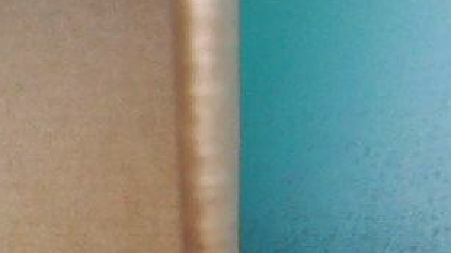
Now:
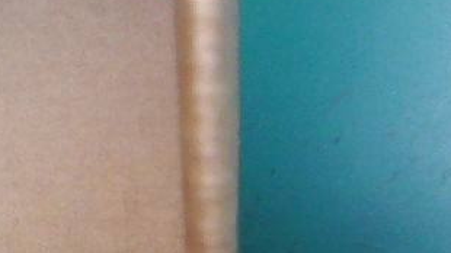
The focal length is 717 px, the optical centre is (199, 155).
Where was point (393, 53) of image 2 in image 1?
[314, 58]
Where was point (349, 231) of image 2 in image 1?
[276, 188]
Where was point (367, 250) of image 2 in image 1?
[288, 202]
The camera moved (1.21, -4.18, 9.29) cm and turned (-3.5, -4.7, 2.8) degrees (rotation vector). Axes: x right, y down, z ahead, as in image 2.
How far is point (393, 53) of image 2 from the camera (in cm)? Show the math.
In image 1: (314, 58)
Lens distortion: small
Without the rotation = (314, 58) rotated by (3.5, 4.7, -2.8) degrees = (371, 4)
Disparity in y = 4 - 53 = -49 px
Pixels from centre = 4 - 155 = -151 px
Depth = (focal length · move down - pixels from centre · move ahead) / disparity = (717 · (-4.18) - (-151) · 9.29) / (-49) = (-2997.06 - (-1402.79)) / (-49) = -1594.27 / (-49) = 32.5 cm
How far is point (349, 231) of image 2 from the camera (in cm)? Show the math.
In image 1: (276, 188)
Lens distortion: small
Without the rotation = (276, 188) rotated by (3.5, 4.7, -2.8) degrees = (337, 139)
Disparity in y = 139 - 231 = -92 px
Pixels from centre = 139 - 155 = -16 px
Depth = (focal length · move down - pixels from centre · move ahead) / disparity = (717 · (-4.18) - (-16) · 9.29) / (-92) = (-2997.06 - (-148.64)) / (-92) = -2848.42 / (-92) = 31.0 cm
